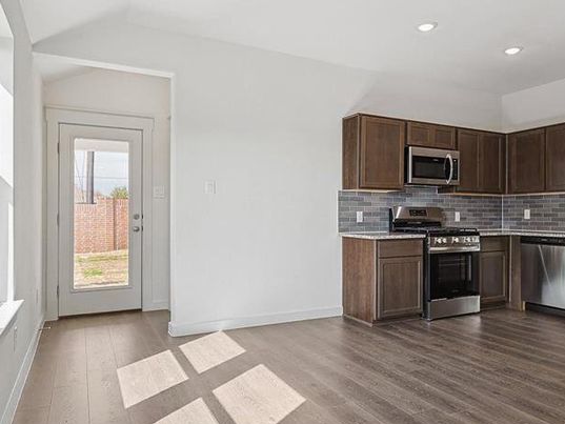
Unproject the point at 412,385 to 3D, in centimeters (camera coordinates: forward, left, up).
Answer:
(295, -84, -111)

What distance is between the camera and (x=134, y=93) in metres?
5.38

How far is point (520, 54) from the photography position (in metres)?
4.63

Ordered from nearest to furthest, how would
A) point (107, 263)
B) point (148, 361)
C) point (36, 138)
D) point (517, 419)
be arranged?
point (517, 419), point (148, 361), point (36, 138), point (107, 263)

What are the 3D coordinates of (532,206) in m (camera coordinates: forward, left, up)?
(5.84, -3.24, 0.07)

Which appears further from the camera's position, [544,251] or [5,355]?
[544,251]

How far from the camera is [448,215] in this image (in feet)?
19.0

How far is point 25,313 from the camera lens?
3.51 metres

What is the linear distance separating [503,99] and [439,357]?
14.0 feet

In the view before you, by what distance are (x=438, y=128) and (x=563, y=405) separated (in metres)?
3.46

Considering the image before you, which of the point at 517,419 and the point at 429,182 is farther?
the point at 429,182

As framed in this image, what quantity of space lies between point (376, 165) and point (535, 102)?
8.55 feet

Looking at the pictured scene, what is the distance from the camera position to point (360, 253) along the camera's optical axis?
4824mm

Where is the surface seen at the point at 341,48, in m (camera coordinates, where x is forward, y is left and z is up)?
(4.65, -0.60, 1.61)

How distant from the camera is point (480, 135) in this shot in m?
5.64

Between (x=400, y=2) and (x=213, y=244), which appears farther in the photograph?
(x=213, y=244)

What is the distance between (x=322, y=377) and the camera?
315 cm

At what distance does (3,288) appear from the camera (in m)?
2.88

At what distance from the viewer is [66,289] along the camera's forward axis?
514cm

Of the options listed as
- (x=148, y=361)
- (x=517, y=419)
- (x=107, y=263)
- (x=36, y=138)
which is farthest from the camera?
(x=107, y=263)

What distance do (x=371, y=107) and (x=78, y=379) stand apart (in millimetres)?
3931

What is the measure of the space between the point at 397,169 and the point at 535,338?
2.14 meters

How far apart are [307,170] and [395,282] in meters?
1.45
